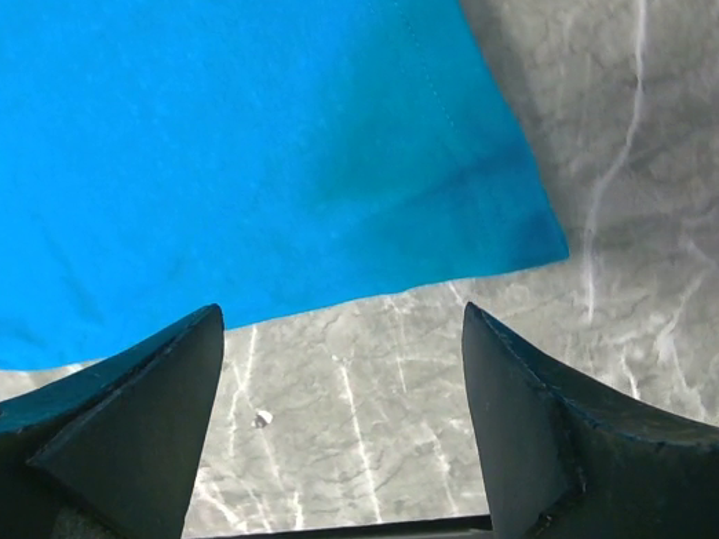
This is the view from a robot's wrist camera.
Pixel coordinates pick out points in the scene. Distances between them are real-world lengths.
- the spot at <467, 50> distance from the spot at <634, 232>: 6.8cm
- depth to the spot at <467, 50>: 14.0cm
- the spot at <371, 439> depth (from camera): 22.9cm
- sensor-to-spot at <634, 232> distance: 14.9cm
- the spot at <81, 462> observed depth: 7.6cm
- depth at the spot at <525, 28>: 13.3cm
- Distance (the spot at <186, 306>, the spot at <690, 337>): 18.4cm
- excess range of the spot at <186, 306> relative to the spot at <690, 337>: 7.1cm
